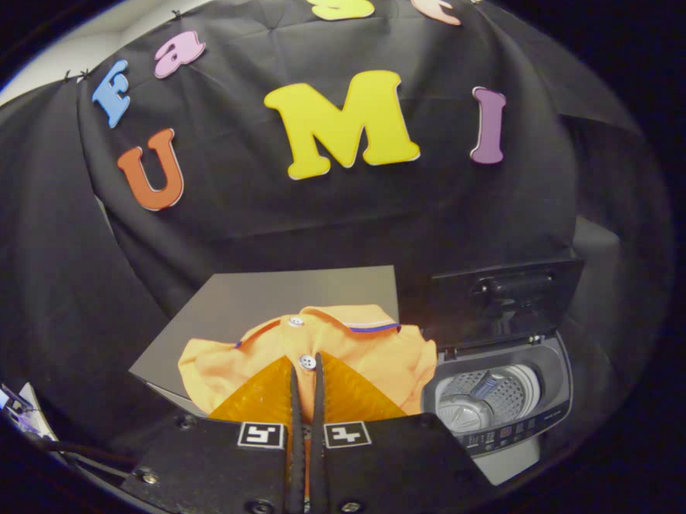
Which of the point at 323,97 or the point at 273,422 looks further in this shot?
the point at 323,97

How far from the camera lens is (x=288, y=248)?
0.767 metres

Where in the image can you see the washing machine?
(500, 397)

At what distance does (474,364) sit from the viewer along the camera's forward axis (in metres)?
0.421

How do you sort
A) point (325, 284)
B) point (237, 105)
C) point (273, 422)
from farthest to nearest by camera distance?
point (237, 105) → point (325, 284) → point (273, 422)

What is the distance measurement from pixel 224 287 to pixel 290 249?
0.373 m

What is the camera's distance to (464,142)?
1.905ft

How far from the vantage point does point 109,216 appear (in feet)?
2.081

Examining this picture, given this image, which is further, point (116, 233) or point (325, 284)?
point (116, 233)

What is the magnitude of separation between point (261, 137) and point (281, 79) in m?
0.202

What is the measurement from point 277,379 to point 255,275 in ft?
1.202

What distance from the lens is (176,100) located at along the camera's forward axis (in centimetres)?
45.8

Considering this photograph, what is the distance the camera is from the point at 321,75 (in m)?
0.461

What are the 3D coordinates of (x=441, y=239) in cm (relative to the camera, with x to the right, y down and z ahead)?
(32.6, -6.5, 76.9)

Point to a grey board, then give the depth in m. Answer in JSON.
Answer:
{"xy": [272, 297], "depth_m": 0.379}

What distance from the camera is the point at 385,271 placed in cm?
42.5

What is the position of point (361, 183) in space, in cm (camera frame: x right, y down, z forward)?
(5.5, -23.0, 65.7)

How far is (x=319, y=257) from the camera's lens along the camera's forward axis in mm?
790

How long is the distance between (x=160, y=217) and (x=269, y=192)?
1.408ft
